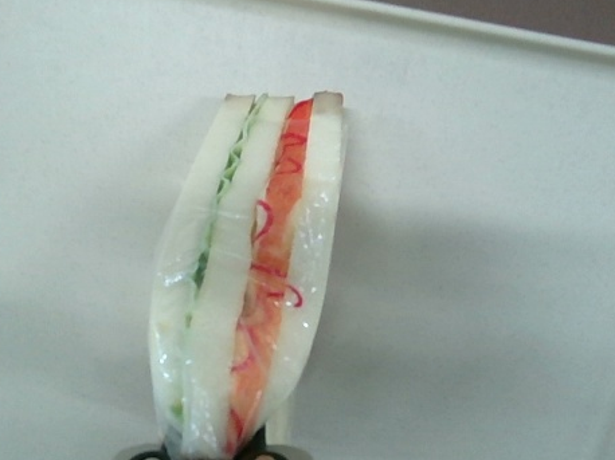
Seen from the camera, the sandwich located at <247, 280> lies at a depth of 131 mm.
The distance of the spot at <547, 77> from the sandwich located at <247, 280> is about 158 mm.
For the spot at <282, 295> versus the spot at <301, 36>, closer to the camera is the spot at <282, 295>.
